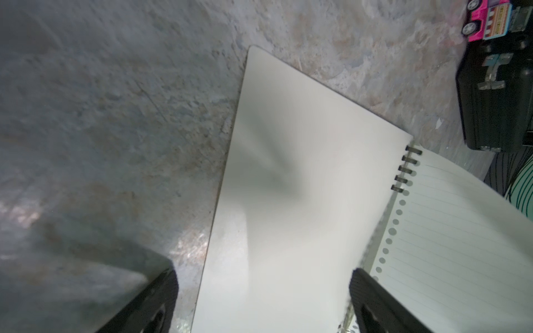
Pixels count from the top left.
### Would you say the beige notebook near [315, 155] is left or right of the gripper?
Right.

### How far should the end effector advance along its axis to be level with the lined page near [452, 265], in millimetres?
62 mm.

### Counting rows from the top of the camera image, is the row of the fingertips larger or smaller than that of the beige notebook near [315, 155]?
Larger.

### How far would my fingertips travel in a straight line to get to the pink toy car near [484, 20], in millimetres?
354 mm.

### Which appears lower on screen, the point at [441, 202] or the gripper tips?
The gripper tips.

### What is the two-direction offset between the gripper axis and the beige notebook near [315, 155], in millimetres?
38 mm right / 36 mm up.

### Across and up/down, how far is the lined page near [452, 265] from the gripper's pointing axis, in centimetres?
18.7 cm right / 7.3 cm down.

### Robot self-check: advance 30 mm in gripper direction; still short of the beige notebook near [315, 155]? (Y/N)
Y.

